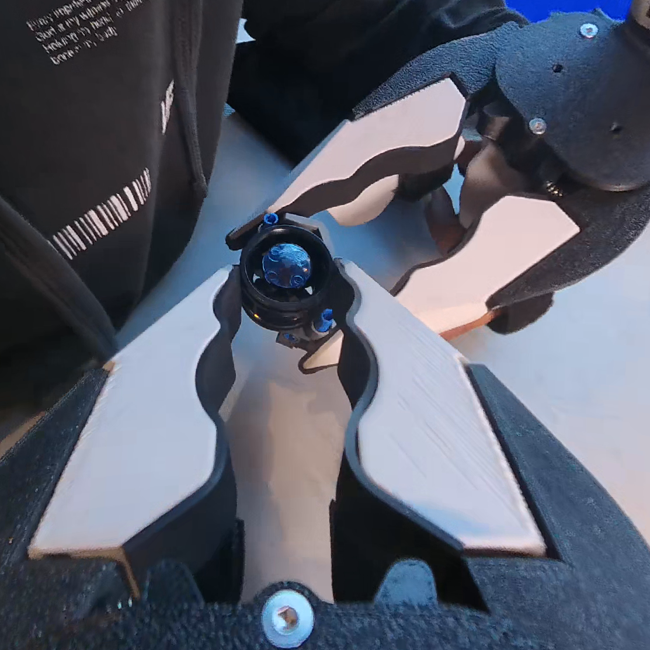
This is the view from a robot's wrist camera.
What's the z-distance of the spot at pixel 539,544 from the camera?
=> Approx. 6.6 cm
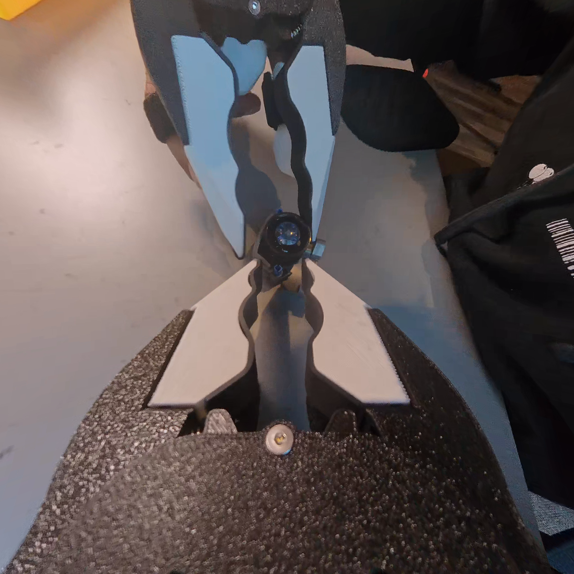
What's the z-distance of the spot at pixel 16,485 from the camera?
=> Approx. 10.5 cm
